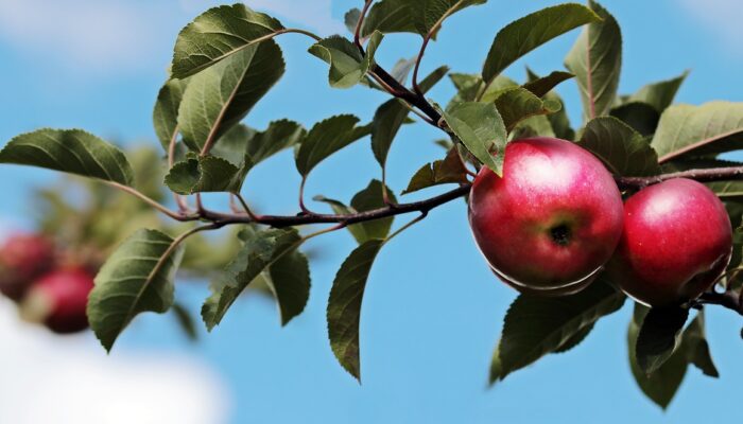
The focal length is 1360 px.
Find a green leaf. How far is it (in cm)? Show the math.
Location: (349, 304)
Endpoints: (341, 365), (362, 244)
Apparent size = √((362 − 341)² + (365 − 244)²) = 123 px
Real size ≈ 5.9 cm
Distance = focal length × real size / apparent size = 1360 × 5.9 / 123 = 65.2 cm
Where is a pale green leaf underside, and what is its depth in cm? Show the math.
Location: (133, 283)
Endpoints: (96, 335), (168, 235)
Apparent size = √((168 − 96)² + (335 − 235)²) = 123 px
Real size ≈ 6.3 cm
Distance = focal length × real size / apparent size = 1360 × 6.3 / 123 = 69.7 cm
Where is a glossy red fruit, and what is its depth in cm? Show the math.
Location: (546, 215)
Endpoints: (535, 139), (558, 294)
Apparent size = √((558 − 535)² + (294 − 139)²) = 157 px
Real size ≈ 6.7 cm
Distance = focal length × real size / apparent size = 1360 × 6.7 / 157 = 58.0 cm
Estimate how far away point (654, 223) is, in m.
0.599
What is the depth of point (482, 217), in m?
0.590
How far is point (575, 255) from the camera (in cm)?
58.8
